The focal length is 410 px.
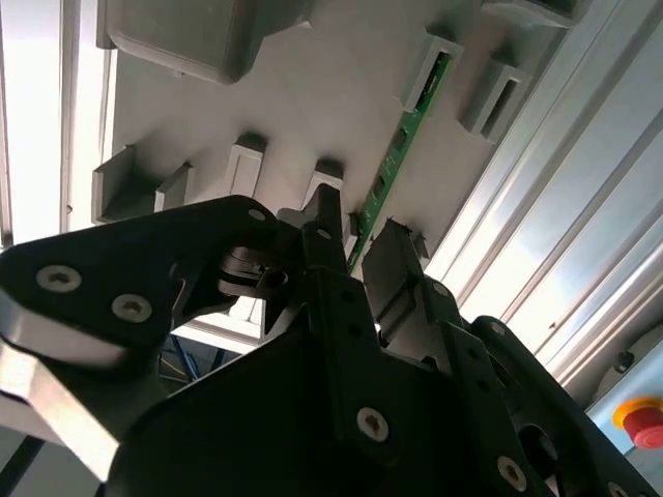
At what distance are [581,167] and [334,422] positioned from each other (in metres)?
0.245

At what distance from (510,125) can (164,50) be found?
203 mm

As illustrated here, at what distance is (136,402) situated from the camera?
2.61 inches

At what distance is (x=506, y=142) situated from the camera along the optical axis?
237 millimetres

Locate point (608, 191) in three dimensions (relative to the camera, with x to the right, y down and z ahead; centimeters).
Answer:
(17.1, -3.3, 24.9)

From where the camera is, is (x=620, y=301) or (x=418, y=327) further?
(x=620, y=301)

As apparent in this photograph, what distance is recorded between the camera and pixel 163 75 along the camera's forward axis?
21.8cm

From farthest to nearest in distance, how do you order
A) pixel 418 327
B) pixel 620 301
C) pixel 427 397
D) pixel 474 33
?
pixel 620 301 > pixel 474 33 > pixel 418 327 > pixel 427 397

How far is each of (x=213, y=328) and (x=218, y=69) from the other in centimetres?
26.9

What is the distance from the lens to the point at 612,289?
0.946 feet

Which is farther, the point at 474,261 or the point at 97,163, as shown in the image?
the point at 474,261

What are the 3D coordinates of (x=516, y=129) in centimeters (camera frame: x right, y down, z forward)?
(10.7, -6.6, 23.3)

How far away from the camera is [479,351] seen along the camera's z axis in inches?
3.77

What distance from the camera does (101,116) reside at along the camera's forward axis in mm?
238

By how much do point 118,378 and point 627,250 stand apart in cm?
31.0

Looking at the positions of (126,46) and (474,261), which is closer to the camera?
(126,46)

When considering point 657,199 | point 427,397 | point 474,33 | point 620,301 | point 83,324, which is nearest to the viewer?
point 83,324

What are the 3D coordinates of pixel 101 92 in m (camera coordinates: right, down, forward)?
(-0.130, -0.087, 0.231)

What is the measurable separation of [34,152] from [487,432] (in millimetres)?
291

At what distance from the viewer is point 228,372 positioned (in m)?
0.070

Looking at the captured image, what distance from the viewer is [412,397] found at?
0.082 m

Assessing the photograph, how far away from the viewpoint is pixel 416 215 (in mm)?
257

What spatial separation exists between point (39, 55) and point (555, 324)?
37.9 centimetres
